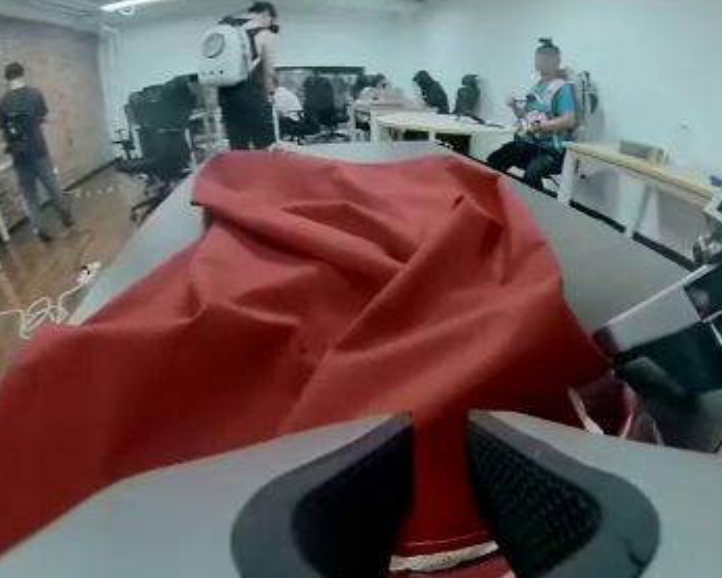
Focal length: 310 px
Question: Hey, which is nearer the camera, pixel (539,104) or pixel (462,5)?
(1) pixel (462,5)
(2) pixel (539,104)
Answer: 2

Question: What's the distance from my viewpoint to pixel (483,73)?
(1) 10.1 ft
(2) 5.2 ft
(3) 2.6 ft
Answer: 1

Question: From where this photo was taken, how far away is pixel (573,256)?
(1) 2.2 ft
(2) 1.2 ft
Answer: 2

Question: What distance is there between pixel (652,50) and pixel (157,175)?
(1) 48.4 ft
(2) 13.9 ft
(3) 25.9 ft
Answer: 2

